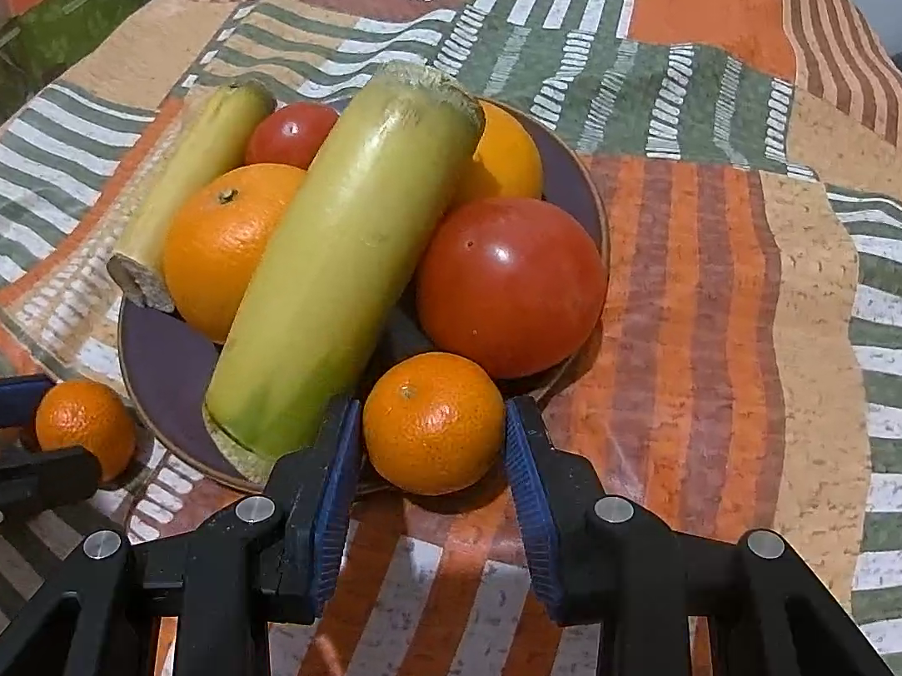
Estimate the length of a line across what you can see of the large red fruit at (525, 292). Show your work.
Physical size: about 4.7 cm
Endpoints: (431, 240), (592, 329)
Apparent size = sqrt((592 - 431)^2 + (329 - 240)^2) = 184 px
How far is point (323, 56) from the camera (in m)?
0.303
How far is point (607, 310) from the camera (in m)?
0.156
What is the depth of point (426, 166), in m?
0.122
